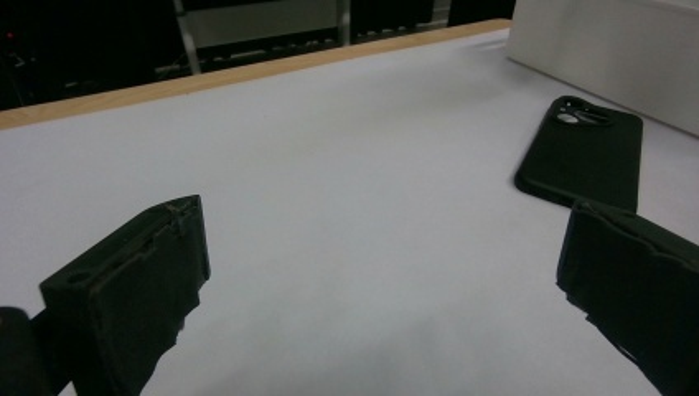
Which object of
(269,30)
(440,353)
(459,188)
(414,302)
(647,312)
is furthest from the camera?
(269,30)

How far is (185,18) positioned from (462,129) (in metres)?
1.52

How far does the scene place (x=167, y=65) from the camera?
69.56 inches

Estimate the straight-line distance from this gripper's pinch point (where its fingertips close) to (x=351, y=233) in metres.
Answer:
0.11

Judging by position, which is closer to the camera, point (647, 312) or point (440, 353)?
point (647, 312)

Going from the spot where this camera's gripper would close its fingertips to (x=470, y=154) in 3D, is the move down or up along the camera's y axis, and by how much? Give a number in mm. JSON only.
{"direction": "up", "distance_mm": 44}

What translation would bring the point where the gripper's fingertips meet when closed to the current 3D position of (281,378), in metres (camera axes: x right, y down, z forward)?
(-0.040, 0.073, 0.045)

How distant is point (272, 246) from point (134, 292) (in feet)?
0.51

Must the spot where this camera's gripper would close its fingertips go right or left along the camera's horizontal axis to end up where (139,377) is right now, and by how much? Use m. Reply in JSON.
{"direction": "left", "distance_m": 0.048}

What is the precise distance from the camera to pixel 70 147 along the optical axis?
29.3 centimetres

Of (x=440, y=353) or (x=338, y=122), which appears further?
(x=338, y=122)

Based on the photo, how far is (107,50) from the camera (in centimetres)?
147.1

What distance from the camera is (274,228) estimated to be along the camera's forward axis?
0.750 ft

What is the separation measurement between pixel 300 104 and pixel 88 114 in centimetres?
20.1

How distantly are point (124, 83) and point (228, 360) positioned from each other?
1.79m

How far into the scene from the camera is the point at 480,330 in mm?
178

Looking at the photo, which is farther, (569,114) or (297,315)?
(569,114)

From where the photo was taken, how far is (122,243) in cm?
6.6

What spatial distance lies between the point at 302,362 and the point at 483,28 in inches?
22.70

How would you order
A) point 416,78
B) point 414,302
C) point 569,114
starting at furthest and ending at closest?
point 416,78 → point 569,114 → point 414,302

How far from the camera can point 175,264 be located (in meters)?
0.07

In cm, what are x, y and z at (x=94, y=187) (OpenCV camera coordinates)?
(-18.3, -0.8, 25.6)

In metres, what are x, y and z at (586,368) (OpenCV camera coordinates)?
(0.109, 0.078, 0.163)

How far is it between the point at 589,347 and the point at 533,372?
0.03 metres

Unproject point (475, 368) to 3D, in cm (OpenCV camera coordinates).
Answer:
(5.8, 7.8, 16.3)

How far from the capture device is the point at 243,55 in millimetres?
2058

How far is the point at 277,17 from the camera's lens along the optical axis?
5.384 ft
